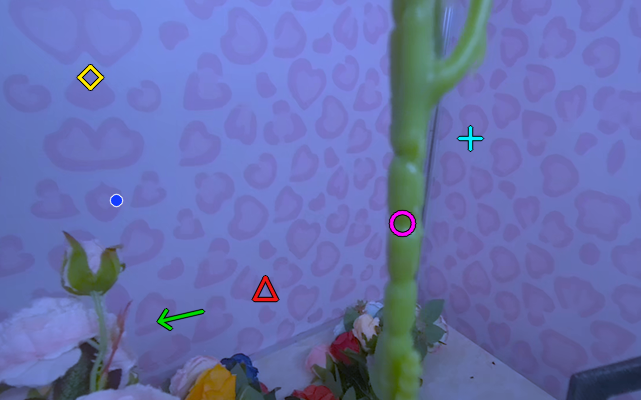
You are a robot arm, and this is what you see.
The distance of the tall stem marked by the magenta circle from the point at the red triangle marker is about 71.6 cm.
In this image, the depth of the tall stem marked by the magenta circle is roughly 6.1 cm.
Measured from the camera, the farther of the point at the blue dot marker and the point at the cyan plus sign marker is the point at the cyan plus sign marker.
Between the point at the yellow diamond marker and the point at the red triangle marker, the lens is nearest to the point at the yellow diamond marker.
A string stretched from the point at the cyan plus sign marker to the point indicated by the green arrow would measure 64.3 cm.
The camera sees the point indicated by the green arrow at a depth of 65.9 cm.
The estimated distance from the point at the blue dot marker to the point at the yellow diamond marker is 14.8 cm.
